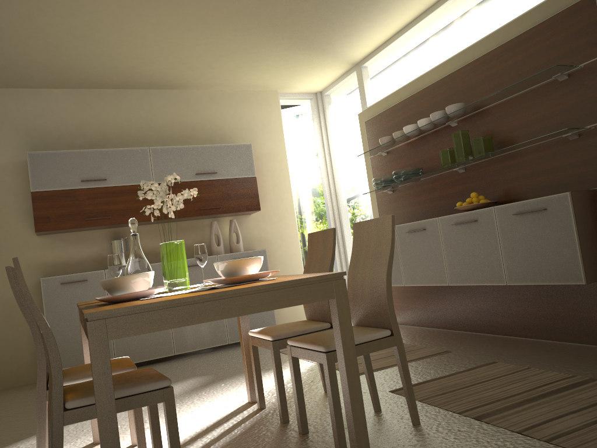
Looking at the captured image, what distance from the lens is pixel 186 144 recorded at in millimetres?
5997

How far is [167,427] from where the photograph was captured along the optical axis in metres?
2.01

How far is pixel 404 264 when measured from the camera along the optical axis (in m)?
4.76

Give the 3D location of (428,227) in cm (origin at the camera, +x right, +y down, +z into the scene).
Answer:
(111, 3, 440)

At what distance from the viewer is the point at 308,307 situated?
3.24 m

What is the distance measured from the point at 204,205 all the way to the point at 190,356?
1614 mm

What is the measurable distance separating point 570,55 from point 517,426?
2.47 m

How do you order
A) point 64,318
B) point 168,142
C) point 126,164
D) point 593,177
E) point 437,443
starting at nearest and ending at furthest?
1. point 437,443
2. point 593,177
3. point 64,318
4. point 126,164
5. point 168,142

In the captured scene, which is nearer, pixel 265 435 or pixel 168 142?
pixel 265 435

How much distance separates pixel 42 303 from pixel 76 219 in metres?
0.93

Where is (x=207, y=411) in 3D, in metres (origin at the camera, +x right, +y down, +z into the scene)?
(-0.57, 1.17, 3.23)

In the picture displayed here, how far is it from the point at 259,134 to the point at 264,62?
1.04 m

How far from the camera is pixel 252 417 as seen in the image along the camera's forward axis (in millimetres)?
2976

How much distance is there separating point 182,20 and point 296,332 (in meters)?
2.95

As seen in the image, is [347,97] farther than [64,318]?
Yes

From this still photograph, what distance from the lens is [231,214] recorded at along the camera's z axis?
5926 millimetres

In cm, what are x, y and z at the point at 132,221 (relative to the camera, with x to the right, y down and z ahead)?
(-92, -1, 288)

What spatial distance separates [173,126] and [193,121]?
9.7 inches

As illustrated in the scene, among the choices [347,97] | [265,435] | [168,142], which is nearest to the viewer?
[265,435]

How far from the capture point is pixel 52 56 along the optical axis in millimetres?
4731

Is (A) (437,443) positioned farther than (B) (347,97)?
No

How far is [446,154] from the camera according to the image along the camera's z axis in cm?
431

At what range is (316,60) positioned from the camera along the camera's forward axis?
5.73 meters
